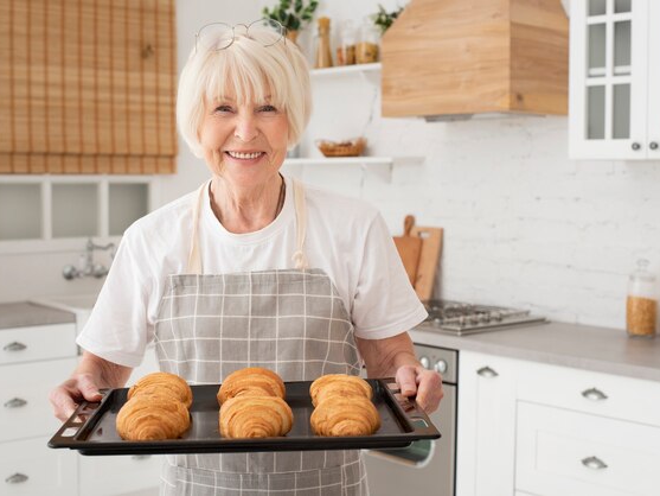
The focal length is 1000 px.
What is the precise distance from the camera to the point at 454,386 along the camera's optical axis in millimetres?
3549

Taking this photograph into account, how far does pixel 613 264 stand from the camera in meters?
3.74

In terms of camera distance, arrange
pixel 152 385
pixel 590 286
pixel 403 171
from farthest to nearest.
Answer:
pixel 403 171
pixel 590 286
pixel 152 385

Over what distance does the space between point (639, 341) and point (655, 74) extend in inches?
36.1

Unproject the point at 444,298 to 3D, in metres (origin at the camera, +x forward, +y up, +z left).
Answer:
(4.37, -0.22, -0.50)

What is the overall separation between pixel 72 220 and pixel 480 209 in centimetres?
185

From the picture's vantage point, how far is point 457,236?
4278 millimetres

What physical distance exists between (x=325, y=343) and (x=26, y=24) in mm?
2855

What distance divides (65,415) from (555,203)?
260 centimetres

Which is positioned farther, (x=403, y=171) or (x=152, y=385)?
(x=403, y=171)

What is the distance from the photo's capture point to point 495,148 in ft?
13.5

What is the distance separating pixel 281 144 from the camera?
1905 mm

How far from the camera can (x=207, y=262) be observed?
1.97m

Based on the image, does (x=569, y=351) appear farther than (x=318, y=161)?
No

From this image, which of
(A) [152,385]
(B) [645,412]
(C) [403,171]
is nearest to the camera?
(A) [152,385]

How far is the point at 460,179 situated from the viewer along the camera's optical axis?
426cm

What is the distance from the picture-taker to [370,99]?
463 cm

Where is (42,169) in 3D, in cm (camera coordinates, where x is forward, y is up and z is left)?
(435, 34, 125)

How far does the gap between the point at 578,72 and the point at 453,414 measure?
127cm

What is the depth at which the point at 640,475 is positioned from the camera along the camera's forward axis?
3028 millimetres

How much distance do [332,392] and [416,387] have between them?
17 centimetres

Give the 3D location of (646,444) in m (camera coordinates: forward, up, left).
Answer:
(3.01, -0.59, -0.95)

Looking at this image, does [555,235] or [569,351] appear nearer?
[569,351]
